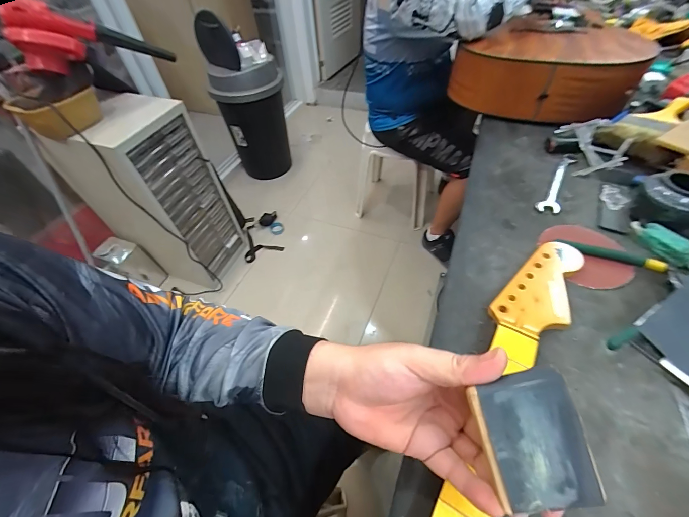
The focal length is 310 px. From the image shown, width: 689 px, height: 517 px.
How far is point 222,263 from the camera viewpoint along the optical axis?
1.374 meters

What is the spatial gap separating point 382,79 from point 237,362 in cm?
101.8

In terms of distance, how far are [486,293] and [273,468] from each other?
39.1cm

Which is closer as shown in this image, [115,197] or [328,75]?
[115,197]

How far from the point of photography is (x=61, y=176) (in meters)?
1.055

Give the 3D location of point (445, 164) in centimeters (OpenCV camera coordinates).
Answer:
(37.0, -34.2, 112.7)

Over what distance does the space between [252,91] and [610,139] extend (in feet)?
4.831

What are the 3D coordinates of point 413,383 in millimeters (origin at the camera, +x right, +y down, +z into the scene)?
(53, 96, 236)

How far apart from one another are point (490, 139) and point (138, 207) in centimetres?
106.0

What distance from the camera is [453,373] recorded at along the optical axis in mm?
219

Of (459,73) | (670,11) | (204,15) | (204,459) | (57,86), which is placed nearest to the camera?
(204,459)

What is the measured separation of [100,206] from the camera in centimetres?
111.0

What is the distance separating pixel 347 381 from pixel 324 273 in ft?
4.202

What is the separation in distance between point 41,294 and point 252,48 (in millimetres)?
1746

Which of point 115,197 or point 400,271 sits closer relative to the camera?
point 115,197

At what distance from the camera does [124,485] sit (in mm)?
217

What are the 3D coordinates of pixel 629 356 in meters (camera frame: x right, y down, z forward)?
(0.331, 0.114, 0.358)

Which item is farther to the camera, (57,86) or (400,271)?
(400,271)

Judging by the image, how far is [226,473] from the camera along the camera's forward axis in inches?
13.99

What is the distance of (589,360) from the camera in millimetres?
358

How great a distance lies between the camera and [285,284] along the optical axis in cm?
149.2

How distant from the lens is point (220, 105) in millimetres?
1593

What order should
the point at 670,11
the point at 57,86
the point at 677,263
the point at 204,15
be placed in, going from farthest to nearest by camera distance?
the point at 204,15
the point at 670,11
the point at 57,86
the point at 677,263
